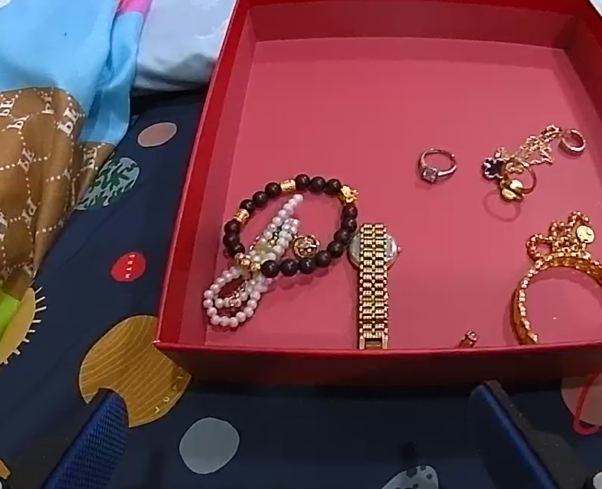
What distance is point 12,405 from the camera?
18.8cm

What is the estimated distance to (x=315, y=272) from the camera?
21.5 cm

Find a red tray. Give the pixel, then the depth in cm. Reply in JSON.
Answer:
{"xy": [456, 364], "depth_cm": 15.3}

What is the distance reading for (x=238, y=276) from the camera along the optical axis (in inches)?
8.20

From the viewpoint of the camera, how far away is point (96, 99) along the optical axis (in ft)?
0.951

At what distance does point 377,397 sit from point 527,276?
0.088 m

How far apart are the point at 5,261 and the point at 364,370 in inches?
8.16

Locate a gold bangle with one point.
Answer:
(570, 288)

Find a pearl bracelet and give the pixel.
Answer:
[241,291]

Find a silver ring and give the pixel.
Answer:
(436, 164)

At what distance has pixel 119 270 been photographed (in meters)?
0.240

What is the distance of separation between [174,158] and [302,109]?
0.093 meters

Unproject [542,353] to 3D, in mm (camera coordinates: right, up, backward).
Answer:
(83, -37, -143)

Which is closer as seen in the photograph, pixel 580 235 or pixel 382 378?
pixel 382 378

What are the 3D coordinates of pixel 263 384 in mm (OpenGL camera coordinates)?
(-15, -58, -189)

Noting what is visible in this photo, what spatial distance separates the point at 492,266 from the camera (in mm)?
208

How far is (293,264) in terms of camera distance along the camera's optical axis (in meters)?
0.205

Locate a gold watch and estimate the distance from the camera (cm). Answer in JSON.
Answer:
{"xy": [373, 288], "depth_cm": 20.5}

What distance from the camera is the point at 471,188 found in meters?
0.233

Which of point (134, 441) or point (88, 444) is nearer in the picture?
point (88, 444)

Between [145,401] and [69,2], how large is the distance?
327mm

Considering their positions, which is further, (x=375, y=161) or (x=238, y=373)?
(x=375, y=161)

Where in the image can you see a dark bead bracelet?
(333, 188)
